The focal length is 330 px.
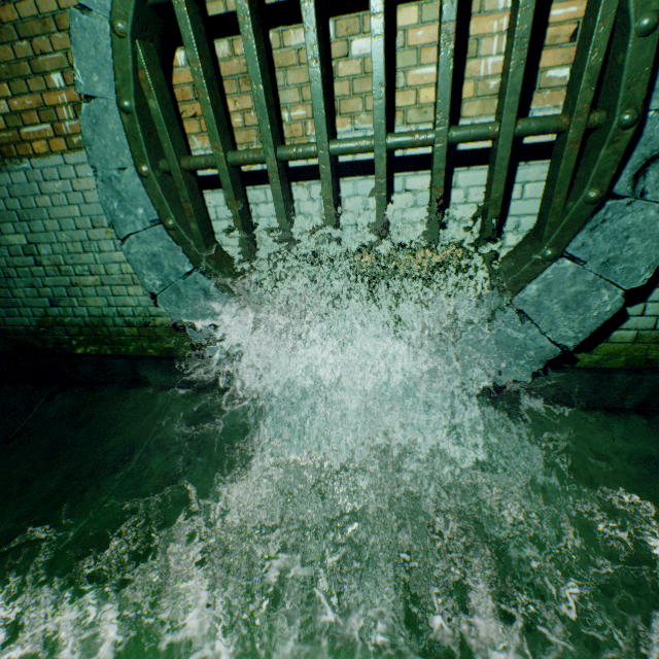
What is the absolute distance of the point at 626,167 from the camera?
1614 millimetres

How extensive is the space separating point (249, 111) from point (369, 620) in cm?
283

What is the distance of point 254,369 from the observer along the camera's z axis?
2436mm

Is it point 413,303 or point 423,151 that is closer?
point 423,151

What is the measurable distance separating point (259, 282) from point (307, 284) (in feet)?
1.13

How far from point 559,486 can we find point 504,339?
0.89 metres

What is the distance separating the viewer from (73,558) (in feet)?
5.89

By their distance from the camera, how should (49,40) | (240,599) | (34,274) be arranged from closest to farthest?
(240,599) → (49,40) → (34,274)

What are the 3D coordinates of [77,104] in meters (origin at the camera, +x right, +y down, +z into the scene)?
(-1.75, -1.57, 2.29)

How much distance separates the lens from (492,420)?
87.3 inches

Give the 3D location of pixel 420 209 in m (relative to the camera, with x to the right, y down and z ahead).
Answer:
(0.59, -0.77, 2.12)

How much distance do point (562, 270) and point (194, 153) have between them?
95.8 inches

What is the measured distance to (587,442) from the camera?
6.70 ft

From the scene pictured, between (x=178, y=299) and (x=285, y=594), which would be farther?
(x=178, y=299)

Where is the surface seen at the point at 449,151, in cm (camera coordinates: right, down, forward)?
(72, -107, 198)

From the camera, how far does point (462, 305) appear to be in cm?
213

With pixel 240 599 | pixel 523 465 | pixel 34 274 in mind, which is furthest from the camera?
pixel 34 274

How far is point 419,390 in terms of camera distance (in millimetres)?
2230

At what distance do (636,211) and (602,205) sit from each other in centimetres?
16

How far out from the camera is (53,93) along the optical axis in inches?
90.4

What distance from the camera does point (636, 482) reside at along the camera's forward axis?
1.86m

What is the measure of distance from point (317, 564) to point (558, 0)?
308cm

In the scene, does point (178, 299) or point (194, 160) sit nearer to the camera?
point (194, 160)
